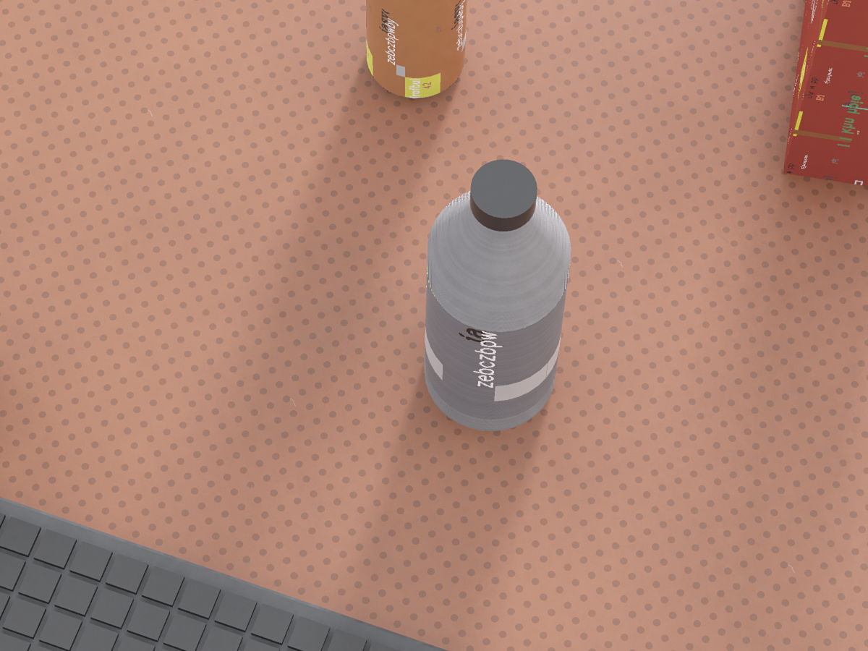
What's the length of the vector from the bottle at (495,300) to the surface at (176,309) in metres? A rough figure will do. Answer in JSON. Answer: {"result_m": 0.2}
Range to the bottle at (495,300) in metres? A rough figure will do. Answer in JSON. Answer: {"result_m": 1.3}
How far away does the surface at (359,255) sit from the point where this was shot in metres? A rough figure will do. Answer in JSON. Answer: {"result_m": 1.4}
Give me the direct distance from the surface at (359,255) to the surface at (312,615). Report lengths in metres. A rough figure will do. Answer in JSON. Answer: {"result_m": 0.2}
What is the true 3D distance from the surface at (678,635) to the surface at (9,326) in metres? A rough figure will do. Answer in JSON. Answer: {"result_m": 0.4}
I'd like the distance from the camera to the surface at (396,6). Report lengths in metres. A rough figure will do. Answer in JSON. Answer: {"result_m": 1.4}
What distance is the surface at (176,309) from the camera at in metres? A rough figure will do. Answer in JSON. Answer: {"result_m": 1.4}
